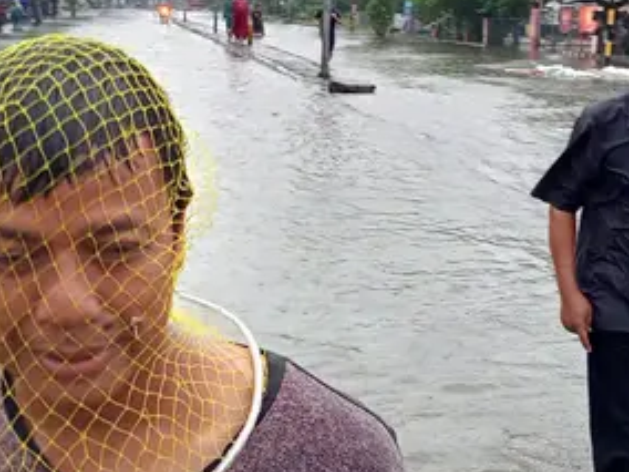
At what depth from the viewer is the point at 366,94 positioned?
68.4 feet

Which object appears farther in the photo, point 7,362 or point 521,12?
point 521,12

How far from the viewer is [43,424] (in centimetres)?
125

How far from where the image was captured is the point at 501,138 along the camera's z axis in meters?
14.8

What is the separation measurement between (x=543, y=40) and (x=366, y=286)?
33.2m

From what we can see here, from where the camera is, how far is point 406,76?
25852 millimetres

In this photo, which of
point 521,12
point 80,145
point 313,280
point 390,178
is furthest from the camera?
point 521,12

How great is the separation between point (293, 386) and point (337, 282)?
20.1 feet

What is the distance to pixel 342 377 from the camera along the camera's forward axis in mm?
5572

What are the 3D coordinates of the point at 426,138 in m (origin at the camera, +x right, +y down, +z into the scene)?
(1.28, -1.11, 14.73)

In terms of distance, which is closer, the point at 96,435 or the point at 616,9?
the point at 96,435

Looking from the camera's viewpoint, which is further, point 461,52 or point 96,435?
point 461,52

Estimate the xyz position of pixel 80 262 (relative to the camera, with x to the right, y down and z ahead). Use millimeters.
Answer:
(-218, 25, 1220)

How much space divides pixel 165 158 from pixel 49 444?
0.98ft

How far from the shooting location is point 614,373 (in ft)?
12.4

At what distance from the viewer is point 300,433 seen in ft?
4.06

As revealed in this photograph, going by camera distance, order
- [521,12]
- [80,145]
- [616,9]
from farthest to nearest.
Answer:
[521,12] → [616,9] → [80,145]

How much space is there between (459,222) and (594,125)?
18.3 ft

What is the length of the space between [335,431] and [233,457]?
120 mm

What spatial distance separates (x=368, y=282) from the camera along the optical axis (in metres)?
7.41

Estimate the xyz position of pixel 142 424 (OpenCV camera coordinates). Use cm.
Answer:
(-16, 18, 125)

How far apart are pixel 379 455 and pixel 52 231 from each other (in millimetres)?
388

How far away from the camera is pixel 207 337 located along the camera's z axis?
139 centimetres
